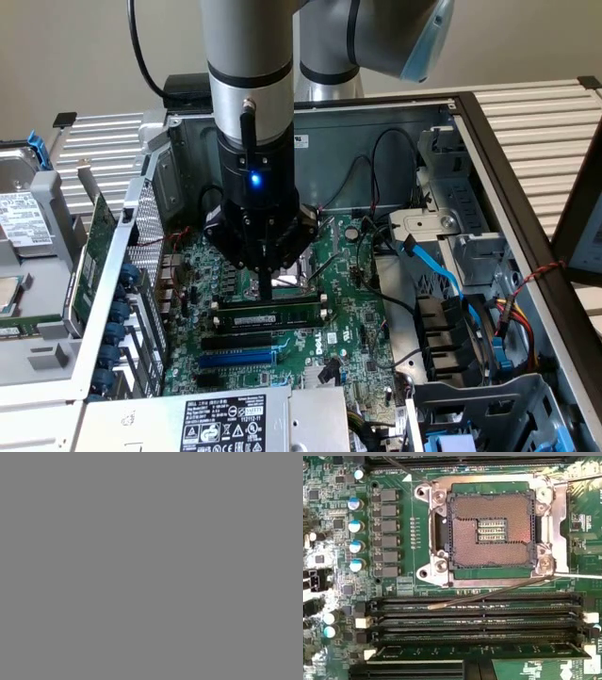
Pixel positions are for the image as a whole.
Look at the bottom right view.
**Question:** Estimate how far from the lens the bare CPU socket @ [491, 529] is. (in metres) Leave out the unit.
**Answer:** 0.207

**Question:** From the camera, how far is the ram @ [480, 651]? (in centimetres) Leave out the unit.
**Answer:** 19.5

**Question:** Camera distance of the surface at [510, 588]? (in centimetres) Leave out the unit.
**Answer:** 20.9

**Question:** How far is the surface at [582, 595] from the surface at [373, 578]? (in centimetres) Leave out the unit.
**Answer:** 14.2

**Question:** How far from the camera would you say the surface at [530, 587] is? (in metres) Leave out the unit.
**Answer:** 0.209

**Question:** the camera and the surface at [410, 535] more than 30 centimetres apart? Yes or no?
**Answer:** no

